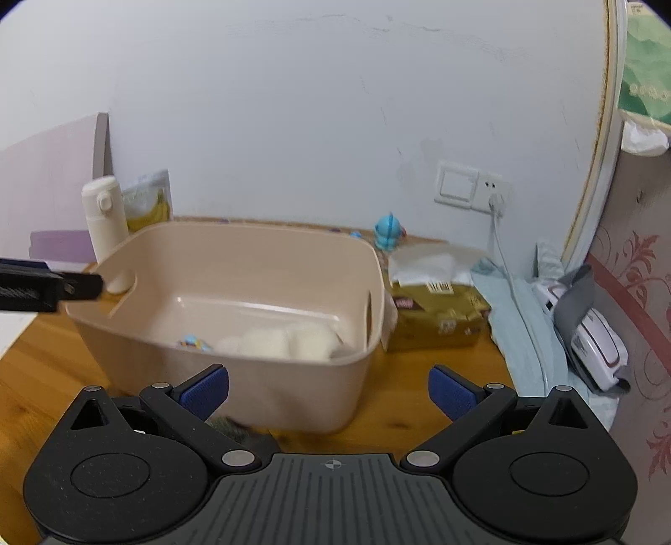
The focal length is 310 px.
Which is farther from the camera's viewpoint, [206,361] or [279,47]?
[279,47]

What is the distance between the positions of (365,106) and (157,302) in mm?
494

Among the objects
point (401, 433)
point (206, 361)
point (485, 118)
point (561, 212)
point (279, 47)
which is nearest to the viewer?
point (206, 361)

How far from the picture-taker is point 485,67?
0.436 meters

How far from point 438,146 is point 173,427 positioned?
0.633 m

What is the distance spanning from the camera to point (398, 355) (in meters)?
0.366

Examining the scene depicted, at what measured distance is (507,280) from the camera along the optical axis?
51.1cm

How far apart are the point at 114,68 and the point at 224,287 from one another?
631 mm

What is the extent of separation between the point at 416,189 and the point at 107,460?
2.131 ft

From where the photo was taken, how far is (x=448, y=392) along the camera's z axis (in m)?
0.113

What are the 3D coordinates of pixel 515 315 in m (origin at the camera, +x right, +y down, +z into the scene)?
(0.283, 0.032, 0.426)

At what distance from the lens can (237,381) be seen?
210 millimetres

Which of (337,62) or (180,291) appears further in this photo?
(337,62)

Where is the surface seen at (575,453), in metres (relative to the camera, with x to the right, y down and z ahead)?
(0.054, 0.035, 0.047)

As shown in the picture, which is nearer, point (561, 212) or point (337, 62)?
point (337, 62)

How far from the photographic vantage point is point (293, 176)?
607 mm

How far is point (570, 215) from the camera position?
58.5 centimetres

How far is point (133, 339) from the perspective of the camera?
192mm

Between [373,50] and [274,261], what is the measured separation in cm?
44.3

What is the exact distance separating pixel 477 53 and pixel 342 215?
45.4 centimetres

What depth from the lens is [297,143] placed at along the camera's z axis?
56.7 cm

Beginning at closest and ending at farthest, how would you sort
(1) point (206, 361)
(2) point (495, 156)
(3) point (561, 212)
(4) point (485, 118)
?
1. (1) point (206, 361)
2. (4) point (485, 118)
3. (2) point (495, 156)
4. (3) point (561, 212)

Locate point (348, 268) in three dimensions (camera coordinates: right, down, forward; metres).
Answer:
(0.019, -0.031, 0.364)
